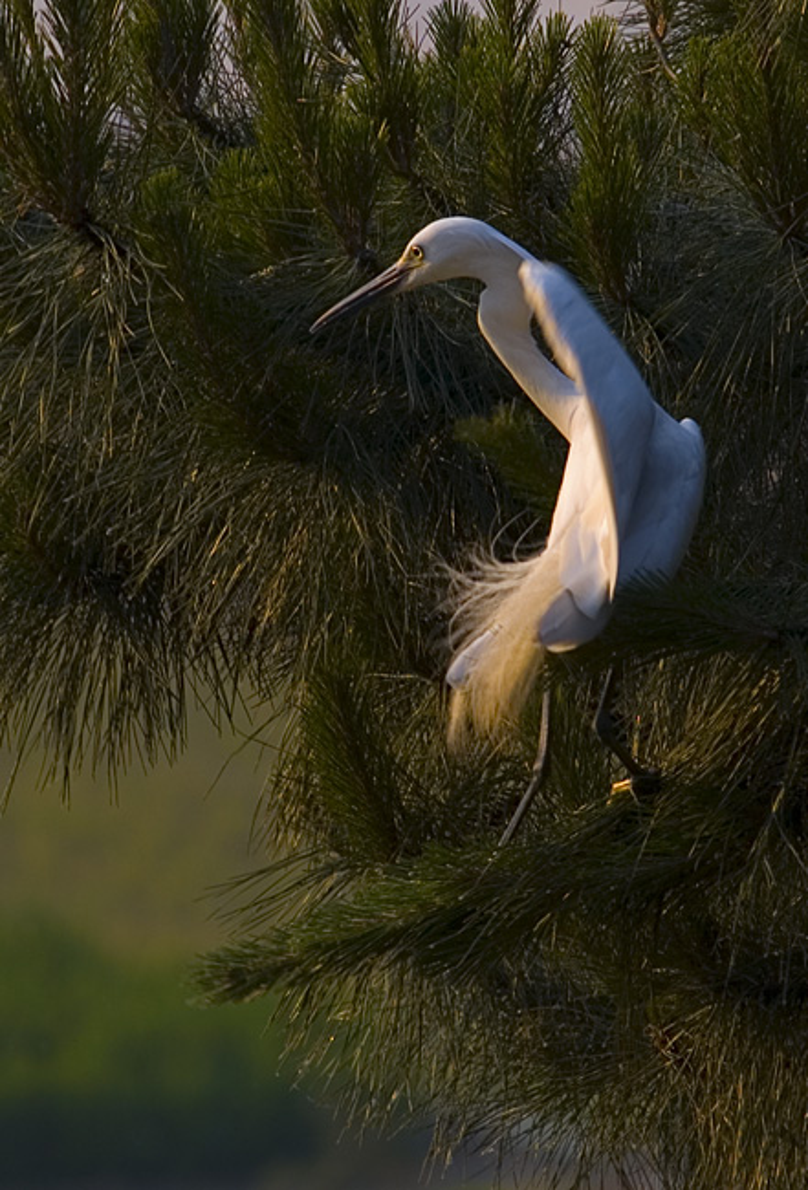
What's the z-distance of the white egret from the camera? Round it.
~1.9 m
